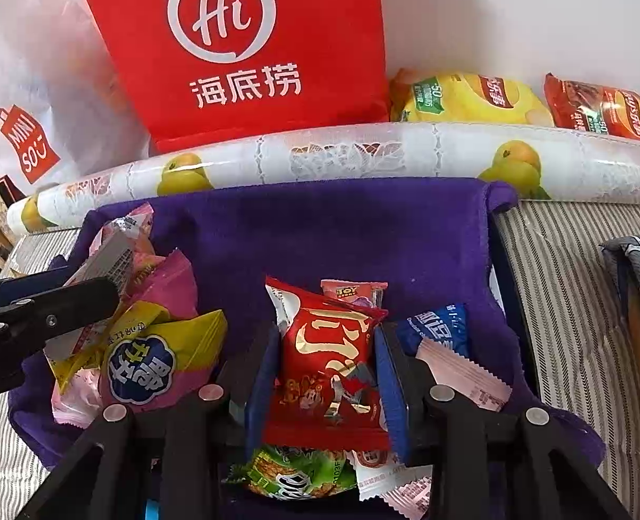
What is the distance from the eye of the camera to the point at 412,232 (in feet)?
0.685

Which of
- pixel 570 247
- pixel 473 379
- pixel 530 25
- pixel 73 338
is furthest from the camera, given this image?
pixel 530 25

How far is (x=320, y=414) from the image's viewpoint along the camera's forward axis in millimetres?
97

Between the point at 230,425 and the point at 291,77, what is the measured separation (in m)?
0.228

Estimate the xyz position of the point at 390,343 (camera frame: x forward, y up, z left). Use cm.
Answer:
(10.0, -2.7, -2.3)

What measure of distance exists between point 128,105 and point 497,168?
341mm

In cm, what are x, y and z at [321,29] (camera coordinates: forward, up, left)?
(18.2, 15.7, 0.0)

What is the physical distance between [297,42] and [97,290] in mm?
199

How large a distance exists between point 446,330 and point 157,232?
229 millimetres

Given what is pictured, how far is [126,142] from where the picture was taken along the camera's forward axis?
28.1 cm

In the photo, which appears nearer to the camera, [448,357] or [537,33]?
[448,357]

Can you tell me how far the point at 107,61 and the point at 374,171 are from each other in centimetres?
29.1

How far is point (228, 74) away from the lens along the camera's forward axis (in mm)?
216

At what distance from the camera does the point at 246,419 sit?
0.070 m

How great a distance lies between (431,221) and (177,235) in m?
0.194

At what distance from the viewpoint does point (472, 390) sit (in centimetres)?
13.1

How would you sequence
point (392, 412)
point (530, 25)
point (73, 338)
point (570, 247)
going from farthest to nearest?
point (530, 25) → point (570, 247) → point (73, 338) → point (392, 412)

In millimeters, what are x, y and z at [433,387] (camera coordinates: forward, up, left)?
(78, -34, -30)

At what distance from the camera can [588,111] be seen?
225mm

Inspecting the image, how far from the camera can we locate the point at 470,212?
0.185m

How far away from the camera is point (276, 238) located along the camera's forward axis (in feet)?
0.766

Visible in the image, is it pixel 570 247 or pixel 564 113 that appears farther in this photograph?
pixel 564 113

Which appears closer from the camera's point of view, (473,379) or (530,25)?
(473,379)
